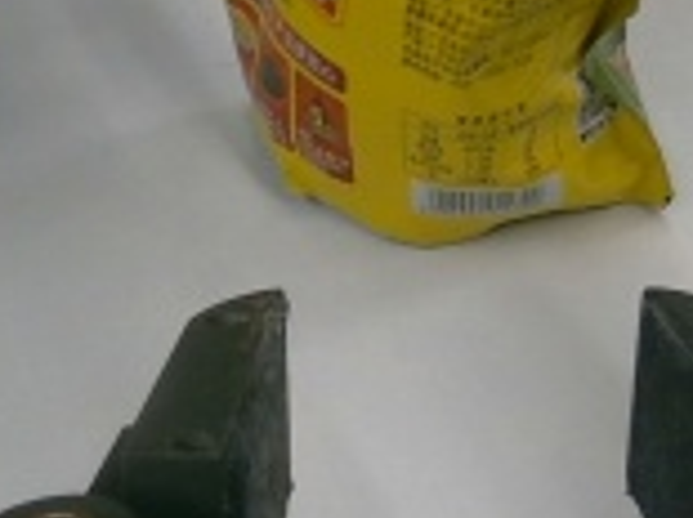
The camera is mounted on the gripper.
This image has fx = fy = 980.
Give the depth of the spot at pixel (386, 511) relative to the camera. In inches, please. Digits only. 7.7
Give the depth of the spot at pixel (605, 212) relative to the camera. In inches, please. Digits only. 9.1
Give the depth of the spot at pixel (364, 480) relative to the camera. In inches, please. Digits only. 7.9
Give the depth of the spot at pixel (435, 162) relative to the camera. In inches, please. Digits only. 8.0
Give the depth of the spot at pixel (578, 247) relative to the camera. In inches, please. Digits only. 8.9
